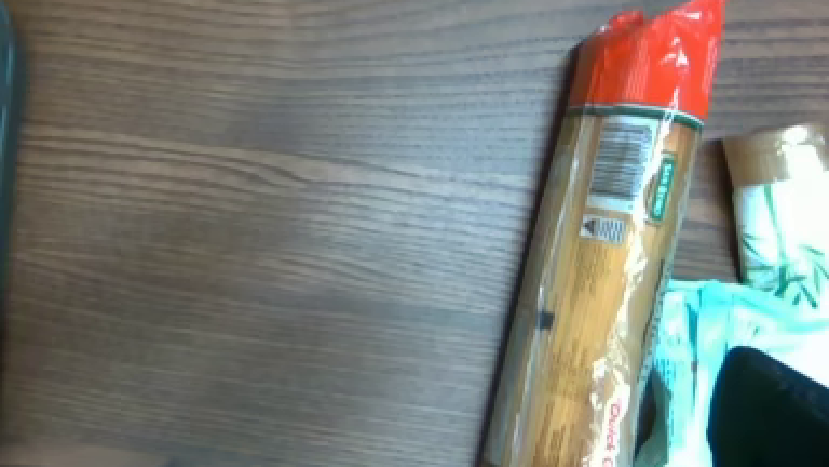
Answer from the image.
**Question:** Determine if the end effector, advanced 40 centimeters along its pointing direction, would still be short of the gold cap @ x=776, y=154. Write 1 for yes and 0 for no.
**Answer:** 0

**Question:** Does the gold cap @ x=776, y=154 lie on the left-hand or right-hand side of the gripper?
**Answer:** Right.

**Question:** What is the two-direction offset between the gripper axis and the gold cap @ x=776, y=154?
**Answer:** Right: 21.8 centimeters, down: 8.5 centimeters.

